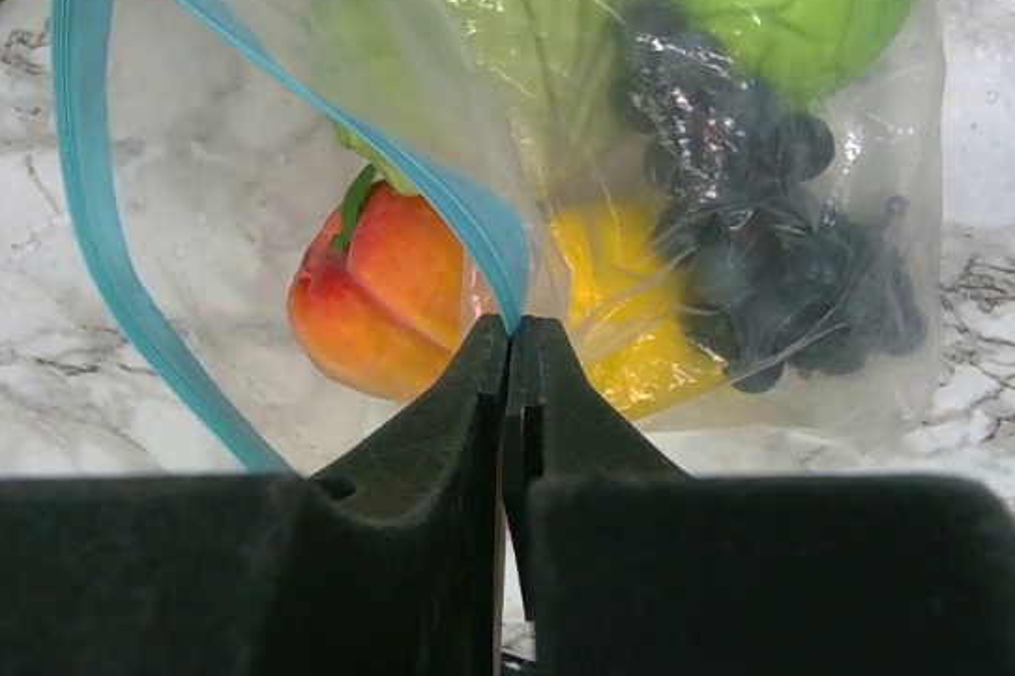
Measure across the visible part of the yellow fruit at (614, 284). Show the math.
Actual size ≈ 6.2 cm
Opposite edges: (581, 209), (669, 405)
Size in the image = √((669 − 581)² + (405 − 209)²) = 215 px
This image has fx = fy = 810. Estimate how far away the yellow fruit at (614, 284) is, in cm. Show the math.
Depth = focal length × actual size / size in the image = 810 × 6.2 / 215 = 23.4 cm
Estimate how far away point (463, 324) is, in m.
0.240
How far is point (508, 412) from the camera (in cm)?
10.0
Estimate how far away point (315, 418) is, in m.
0.332
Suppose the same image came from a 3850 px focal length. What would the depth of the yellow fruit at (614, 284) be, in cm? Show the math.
Depth = focal length × actual size / size in the image = 3850 × 6.2 / 215 = 111.0 cm
